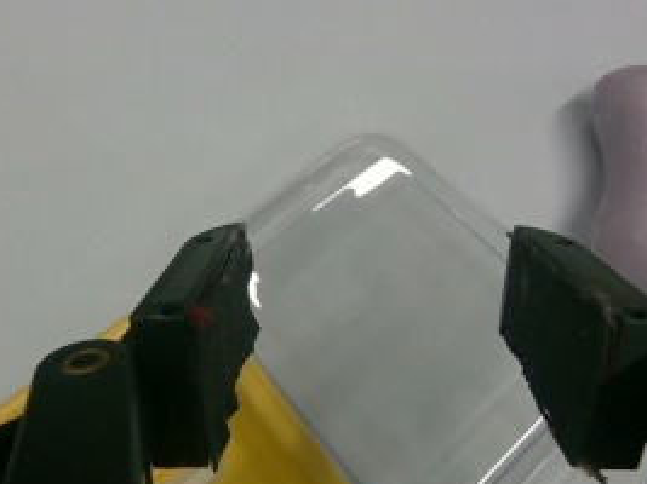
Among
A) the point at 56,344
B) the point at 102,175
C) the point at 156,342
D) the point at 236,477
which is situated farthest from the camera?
the point at 102,175

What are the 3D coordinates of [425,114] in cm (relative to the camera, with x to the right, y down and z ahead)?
(4.4, -5.5, 22.8)

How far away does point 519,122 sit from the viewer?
22.4cm

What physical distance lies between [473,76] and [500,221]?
72 mm

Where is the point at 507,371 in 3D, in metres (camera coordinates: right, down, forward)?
(0.065, 0.046, 0.183)

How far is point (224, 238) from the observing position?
97 millimetres

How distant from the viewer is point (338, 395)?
0.183m

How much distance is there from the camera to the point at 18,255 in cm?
21.1

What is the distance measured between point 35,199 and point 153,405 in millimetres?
180

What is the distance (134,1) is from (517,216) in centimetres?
21.0

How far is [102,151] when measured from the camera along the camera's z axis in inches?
9.00

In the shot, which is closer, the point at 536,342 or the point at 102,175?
the point at 536,342

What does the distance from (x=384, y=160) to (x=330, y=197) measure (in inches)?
1.10

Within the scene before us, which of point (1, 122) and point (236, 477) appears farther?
point (1, 122)

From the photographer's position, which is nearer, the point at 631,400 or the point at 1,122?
the point at 631,400

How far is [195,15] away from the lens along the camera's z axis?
0.843 ft

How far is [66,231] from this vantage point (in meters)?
0.214

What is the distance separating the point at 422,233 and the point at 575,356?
0.129 meters

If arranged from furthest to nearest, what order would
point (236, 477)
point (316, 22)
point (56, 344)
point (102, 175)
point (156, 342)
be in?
point (316, 22)
point (102, 175)
point (56, 344)
point (236, 477)
point (156, 342)

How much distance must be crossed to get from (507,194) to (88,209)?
171 millimetres

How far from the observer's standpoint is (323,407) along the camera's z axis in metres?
0.181

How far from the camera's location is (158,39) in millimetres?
252

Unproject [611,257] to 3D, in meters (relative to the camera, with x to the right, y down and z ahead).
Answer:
(0.098, 0.005, 0.177)
